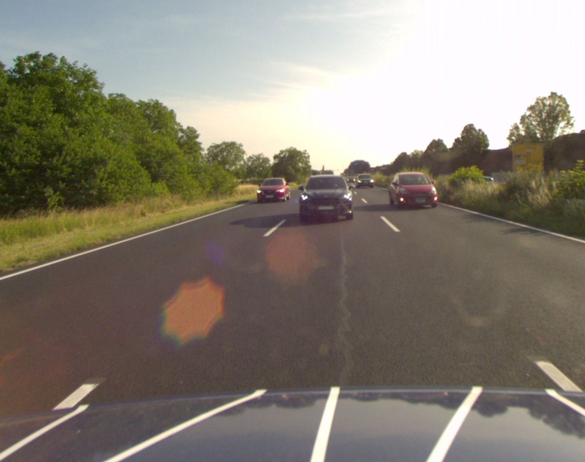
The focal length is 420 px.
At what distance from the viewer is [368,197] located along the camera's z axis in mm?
27970

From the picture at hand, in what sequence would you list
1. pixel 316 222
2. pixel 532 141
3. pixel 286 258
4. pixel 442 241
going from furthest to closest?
pixel 532 141 > pixel 316 222 > pixel 442 241 > pixel 286 258

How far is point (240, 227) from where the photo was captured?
1450 centimetres

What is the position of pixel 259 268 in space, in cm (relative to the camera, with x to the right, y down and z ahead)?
(-56, 66, 799)

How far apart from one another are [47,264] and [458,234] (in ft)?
31.3

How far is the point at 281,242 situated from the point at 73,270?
445 centimetres

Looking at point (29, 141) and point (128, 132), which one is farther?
point (128, 132)

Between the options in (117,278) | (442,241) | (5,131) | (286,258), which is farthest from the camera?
(5,131)

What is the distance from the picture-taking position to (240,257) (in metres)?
9.16

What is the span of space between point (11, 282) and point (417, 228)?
9.50 metres

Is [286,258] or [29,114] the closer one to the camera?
[286,258]

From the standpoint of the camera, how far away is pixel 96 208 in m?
24.1

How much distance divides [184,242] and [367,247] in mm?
5082

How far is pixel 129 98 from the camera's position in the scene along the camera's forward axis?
45.5 m

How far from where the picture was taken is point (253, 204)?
86.0ft

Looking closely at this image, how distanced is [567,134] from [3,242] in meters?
54.8

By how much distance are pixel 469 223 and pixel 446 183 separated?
10781 millimetres

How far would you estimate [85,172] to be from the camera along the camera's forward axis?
25291 millimetres

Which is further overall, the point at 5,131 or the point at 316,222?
the point at 5,131

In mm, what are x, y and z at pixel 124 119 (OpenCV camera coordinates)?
(-13896, -9556, 36114)

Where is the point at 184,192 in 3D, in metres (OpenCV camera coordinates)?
(-7.90, -3.02, 32.64)

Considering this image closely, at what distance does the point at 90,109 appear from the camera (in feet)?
98.2

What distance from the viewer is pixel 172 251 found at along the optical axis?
10431 millimetres
